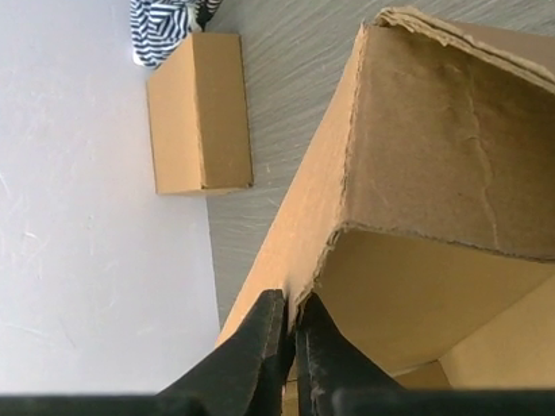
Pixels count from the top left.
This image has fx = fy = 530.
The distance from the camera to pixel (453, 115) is 4.4 inches.
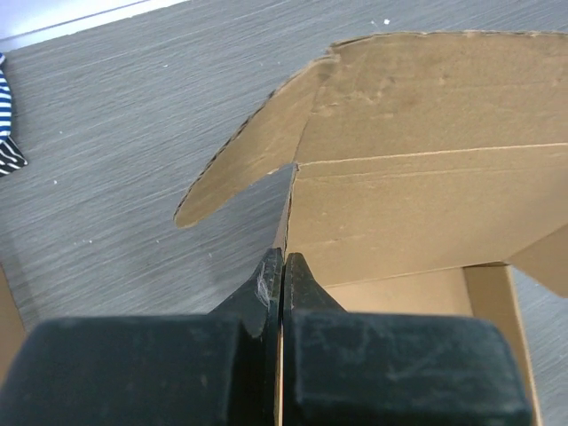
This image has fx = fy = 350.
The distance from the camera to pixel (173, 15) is 15.9 inches.
